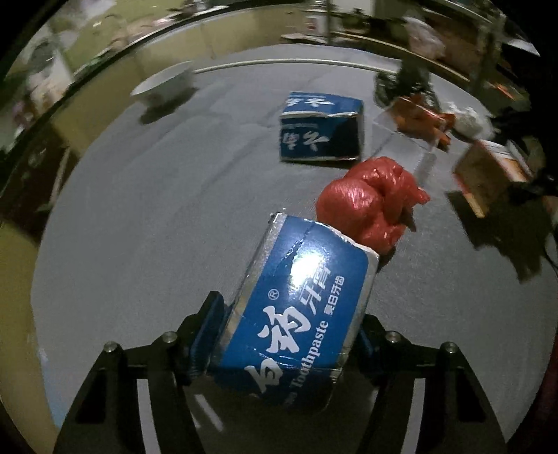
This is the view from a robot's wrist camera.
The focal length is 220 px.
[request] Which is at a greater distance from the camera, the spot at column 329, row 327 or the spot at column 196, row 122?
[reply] the spot at column 196, row 122
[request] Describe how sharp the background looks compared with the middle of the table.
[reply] The background is blurrier than the objects in the middle of the table.
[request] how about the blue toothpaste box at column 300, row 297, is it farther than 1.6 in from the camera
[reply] yes
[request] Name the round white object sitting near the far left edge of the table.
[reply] A white bowl
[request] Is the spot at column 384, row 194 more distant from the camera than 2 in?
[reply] yes
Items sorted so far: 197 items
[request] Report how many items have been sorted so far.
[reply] 197 items have been sorted so far.
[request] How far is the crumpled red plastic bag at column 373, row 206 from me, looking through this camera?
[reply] 4.0 in
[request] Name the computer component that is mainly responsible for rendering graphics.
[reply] The GPU (graphics processing unit)
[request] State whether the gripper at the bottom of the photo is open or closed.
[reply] Open, with its fingers apart
